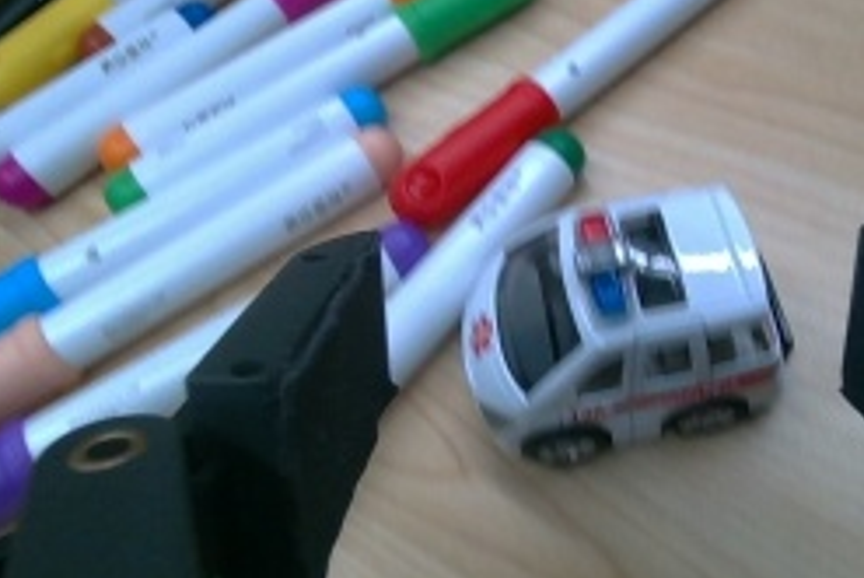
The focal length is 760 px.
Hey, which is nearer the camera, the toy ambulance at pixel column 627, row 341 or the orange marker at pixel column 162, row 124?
toy ambulance

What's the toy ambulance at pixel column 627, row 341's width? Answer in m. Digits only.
0.059

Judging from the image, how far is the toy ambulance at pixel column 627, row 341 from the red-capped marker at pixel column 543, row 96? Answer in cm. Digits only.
8.2

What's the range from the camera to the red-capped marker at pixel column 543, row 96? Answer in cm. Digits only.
19.1

